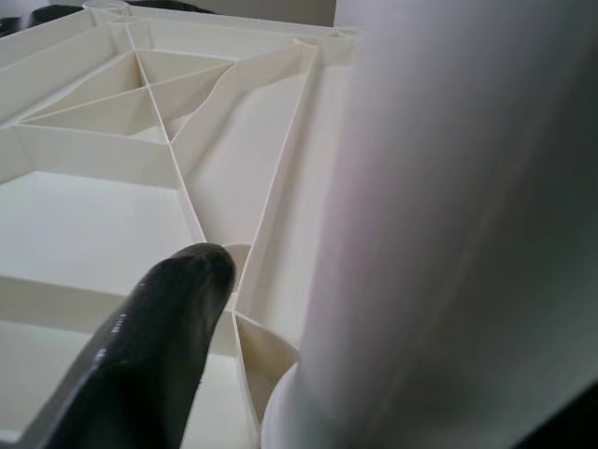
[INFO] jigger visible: no
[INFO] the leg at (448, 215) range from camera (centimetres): 5.3
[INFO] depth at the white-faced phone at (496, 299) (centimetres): no white-faced phone in this image
